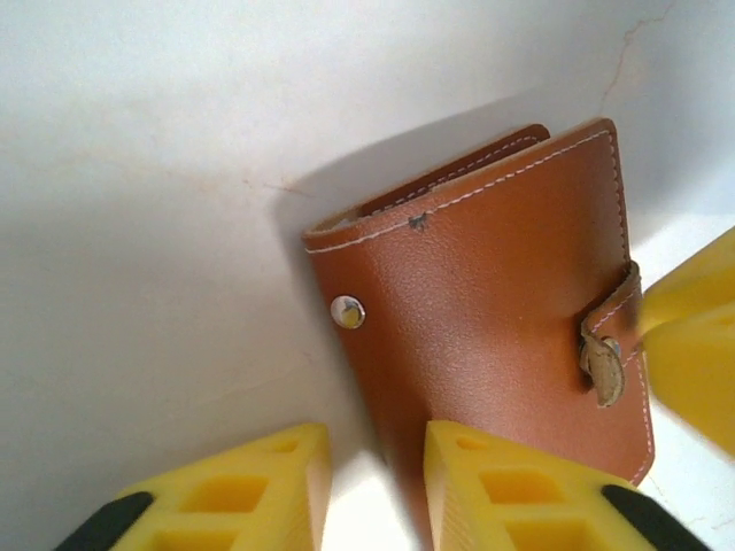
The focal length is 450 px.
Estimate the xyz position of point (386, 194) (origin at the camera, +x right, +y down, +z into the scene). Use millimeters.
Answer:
(4, -16, 91)

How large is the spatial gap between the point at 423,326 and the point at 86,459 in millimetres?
61

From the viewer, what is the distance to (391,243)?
7.9 cm

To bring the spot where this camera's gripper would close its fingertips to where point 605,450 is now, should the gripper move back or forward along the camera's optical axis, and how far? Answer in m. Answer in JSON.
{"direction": "forward", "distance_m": 0.025}

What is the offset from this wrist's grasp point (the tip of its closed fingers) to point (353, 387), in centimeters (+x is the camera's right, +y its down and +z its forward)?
(-0.5, -1.1, 0.4)

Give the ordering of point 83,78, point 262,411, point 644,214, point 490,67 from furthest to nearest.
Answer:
point 644,214
point 490,67
point 262,411
point 83,78

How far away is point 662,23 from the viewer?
0.144 metres

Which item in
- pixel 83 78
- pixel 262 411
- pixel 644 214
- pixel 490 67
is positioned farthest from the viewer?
pixel 644 214

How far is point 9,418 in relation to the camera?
0.066 m

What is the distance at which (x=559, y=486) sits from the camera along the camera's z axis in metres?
0.065

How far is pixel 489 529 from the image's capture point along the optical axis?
5.5 cm

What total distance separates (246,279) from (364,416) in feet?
0.134

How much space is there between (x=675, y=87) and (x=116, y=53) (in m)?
0.169

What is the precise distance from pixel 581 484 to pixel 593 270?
0.180 ft

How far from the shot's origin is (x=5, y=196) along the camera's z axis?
0.207 feet

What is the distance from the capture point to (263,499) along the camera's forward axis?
0.062 metres

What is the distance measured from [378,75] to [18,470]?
0.304ft

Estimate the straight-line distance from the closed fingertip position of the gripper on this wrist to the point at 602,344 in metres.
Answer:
0.055

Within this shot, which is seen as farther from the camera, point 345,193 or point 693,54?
point 693,54

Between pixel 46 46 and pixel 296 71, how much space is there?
38 millimetres

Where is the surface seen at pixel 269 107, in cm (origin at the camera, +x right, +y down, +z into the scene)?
(-1.8, -3.0, 8.1)

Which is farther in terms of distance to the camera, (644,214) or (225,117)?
(644,214)

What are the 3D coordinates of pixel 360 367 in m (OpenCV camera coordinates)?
(-0.002, 0.018, 0.088)

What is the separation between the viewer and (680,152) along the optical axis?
0.159 m

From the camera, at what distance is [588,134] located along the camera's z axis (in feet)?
0.306

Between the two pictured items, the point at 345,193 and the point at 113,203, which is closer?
the point at 113,203

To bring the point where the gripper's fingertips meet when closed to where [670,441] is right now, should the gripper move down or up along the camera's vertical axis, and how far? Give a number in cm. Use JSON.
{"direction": "down", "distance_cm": 3.1}
